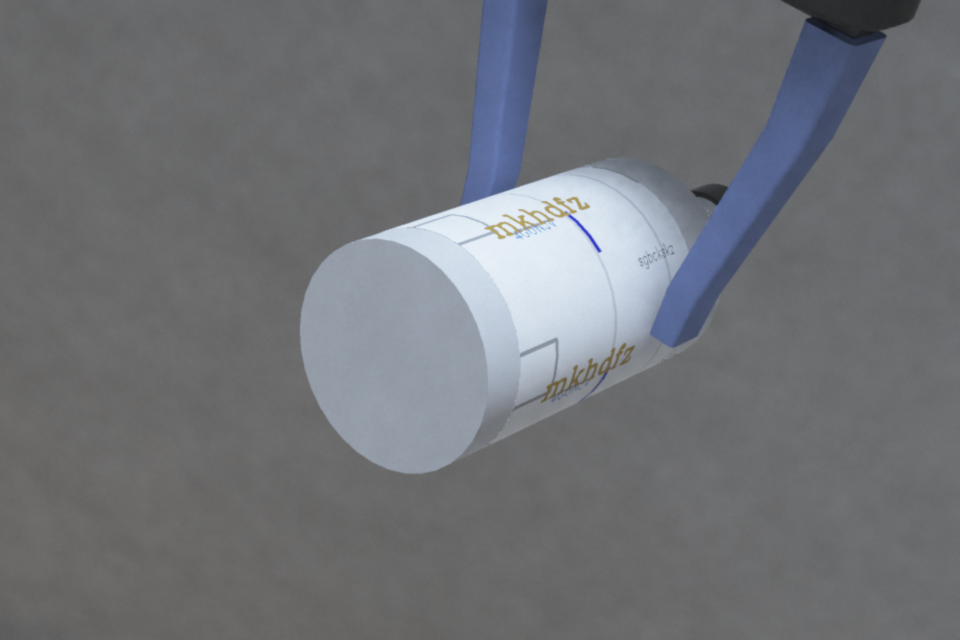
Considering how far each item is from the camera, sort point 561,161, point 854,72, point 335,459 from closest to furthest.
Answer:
1. point 854,72
2. point 561,161
3. point 335,459

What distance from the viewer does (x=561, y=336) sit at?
0.58 meters

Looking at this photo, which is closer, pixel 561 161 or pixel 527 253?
pixel 527 253

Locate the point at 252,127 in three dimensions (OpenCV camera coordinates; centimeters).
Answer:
(-11.8, -10.0, 105.6)

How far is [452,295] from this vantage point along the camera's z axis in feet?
1.82

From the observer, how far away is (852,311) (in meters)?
0.97

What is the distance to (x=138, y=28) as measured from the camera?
1.03 m

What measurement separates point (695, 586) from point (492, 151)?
0.63 metres

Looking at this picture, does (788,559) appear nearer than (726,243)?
No

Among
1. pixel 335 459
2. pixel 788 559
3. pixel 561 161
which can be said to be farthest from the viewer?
pixel 335 459

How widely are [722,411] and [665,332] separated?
46.9 cm

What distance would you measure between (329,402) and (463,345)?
5.7 cm

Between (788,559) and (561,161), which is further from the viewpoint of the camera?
(788,559)

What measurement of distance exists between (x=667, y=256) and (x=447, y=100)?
0.37 m

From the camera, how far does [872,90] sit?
86.1 cm

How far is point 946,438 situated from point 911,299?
101 millimetres

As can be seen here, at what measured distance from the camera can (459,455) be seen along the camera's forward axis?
1.860ft

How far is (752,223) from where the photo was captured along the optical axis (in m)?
0.59

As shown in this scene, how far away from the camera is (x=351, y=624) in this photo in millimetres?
1446

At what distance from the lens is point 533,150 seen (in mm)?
979

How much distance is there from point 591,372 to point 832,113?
104mm

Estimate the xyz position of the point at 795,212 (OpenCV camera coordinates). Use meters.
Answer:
(0.146, -0.050, 0.937)

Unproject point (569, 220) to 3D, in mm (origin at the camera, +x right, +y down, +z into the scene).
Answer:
(27, -30, 602)
